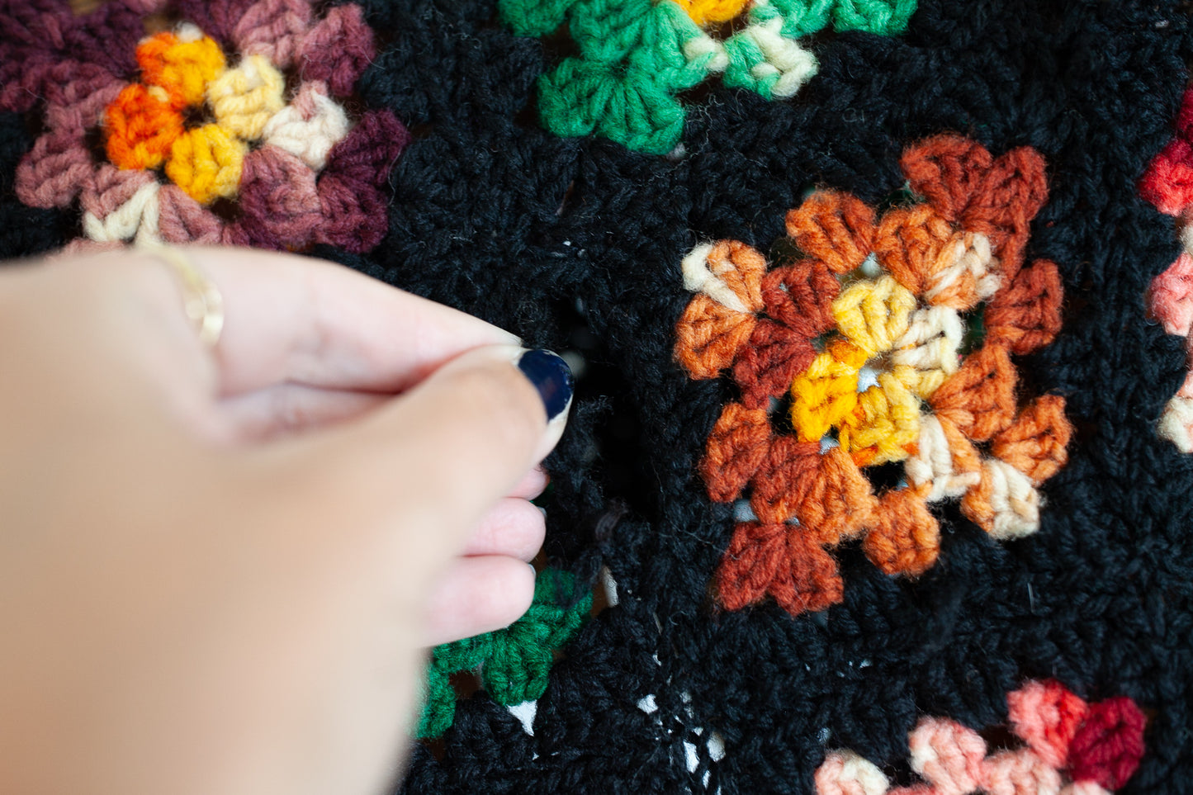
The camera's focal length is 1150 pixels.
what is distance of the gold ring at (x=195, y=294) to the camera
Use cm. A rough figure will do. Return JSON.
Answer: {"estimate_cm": 17}
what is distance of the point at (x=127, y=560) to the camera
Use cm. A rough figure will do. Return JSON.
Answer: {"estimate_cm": 14}
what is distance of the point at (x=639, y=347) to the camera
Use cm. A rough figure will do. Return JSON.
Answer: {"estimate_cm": 21}
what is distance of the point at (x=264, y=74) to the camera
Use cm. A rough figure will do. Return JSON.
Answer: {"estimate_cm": 22}
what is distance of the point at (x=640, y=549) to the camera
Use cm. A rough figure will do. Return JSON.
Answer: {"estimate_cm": 21}
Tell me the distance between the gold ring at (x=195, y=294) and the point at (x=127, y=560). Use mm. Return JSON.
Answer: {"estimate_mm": 48}
